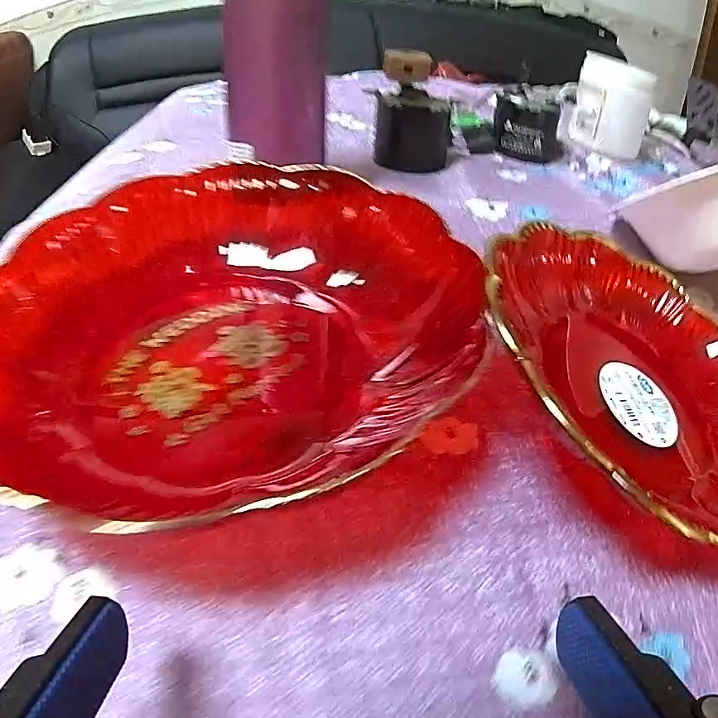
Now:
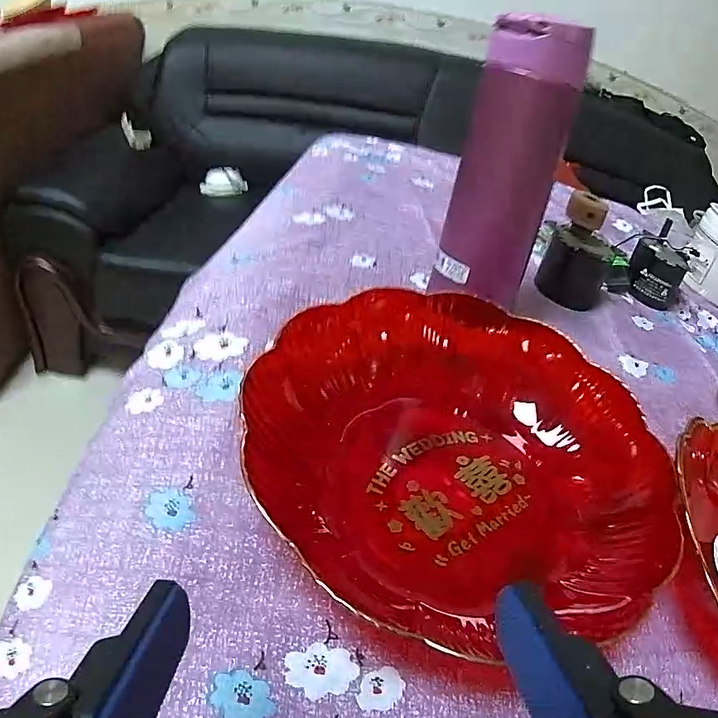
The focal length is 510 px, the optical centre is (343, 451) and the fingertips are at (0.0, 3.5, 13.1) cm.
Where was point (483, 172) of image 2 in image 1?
[248, 46]
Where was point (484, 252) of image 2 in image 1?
[263, 123]
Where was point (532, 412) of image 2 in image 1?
[311, 260]
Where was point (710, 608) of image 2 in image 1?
[578, 454]
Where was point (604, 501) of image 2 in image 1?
[395, 332]
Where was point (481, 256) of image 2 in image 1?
[260, 128]
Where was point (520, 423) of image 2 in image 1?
[301, 276]
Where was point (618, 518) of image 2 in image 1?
[416, 348]
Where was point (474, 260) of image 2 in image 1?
[255, 135]
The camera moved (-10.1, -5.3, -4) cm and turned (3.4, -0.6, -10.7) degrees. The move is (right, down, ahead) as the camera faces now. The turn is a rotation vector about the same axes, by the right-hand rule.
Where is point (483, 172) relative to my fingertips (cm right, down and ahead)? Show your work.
Match in image 1: (248, 46)
Lens distortion: too large to triangulate
Estimated depth ≈ 27.2 cm
Right of the camera ≈ 8.6 cm
Down from the camera ≈ -17.2 cm
Offset = (right, down, depth) − fingertips = (8.6, -17.2, 27.2) − (0.0, 3.5, 13.1) = (8.6, -20.7, 14.1) cm
Is that point where the fingertips would close? no
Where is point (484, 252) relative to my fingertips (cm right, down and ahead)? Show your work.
Match in image 1: (263, 123)
Lens distortion: too large to triangulate
Estimated depth ≈ 30.3 cm
Right of the camera ≈ 9.2 cm
Down from the camera ≈ -12.9 cm
Offset = (right, down, depth) − fingertips = (9.2, -12.9, 30.3) − (0.0, 3.5, 13.1) = (9.2, -16.4, 17.2) cm
Is that point where the fingertips would close? no
